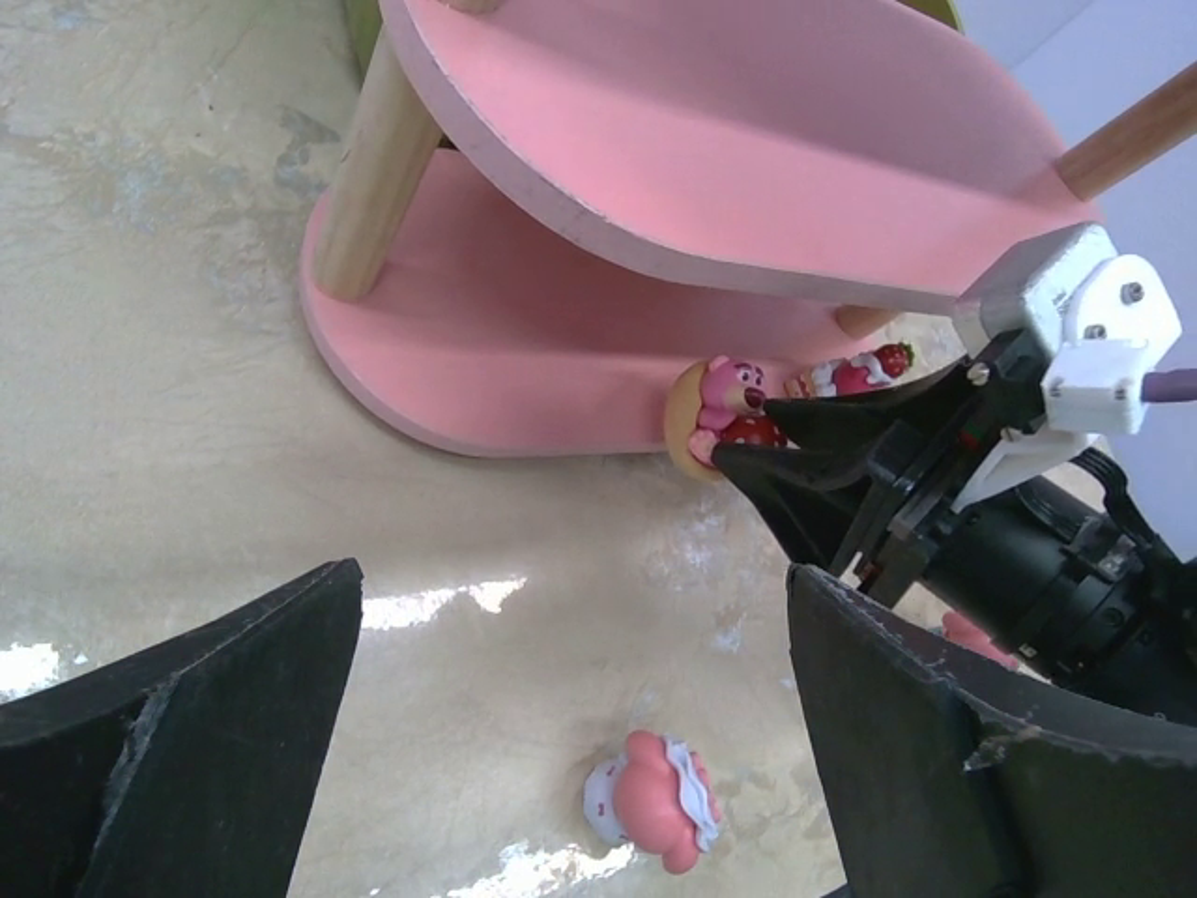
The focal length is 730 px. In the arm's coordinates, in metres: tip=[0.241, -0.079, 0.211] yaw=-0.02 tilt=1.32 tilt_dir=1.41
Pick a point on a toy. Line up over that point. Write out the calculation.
Toy: at (649, 799)
Where the gripper would land: (360, 690)
Error right in the picture: about 0.114 m
Error up in the picture: about -0.043 m
Picture right, in the arm's axes = (cos(yaw), sin(yaw)) = (cos(-0.02), sin(-0.02)) = (1.000, -0.020)
Picture up, in the arm's axes = (-sin(yaw), cos(yaw)) = (0.020, 1.000)
Move = error right * picture right + error up * picture up = 0.114 * (1.000, -0.020) + (-0.043) * (0.020, 1.000) = (0.113, -0.045) m
Goal = tip + move = (0.241, -0.079) + (0.113, -0.045) = (0.354, -0.124) m
Length of the move = sqrt(0.113^2 + (-0.045)^2) = 0.122 m
Lined up to begin with (within 0.02 m)? 0.122 >= 0.02, so no
